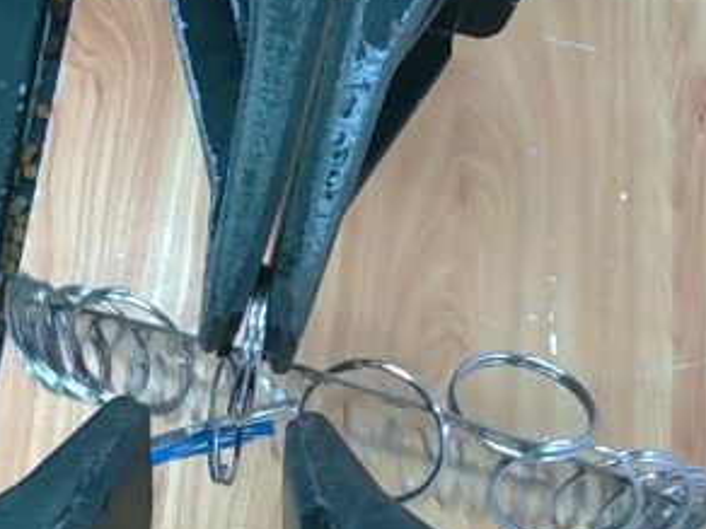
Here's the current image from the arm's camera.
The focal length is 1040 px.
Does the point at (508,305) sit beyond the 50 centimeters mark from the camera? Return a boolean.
False
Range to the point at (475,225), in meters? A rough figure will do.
0.42
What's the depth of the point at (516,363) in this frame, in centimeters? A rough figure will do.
41
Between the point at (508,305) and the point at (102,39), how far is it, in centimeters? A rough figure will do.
20
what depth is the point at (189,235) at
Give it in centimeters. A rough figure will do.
41
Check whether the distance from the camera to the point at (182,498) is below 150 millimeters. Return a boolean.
False
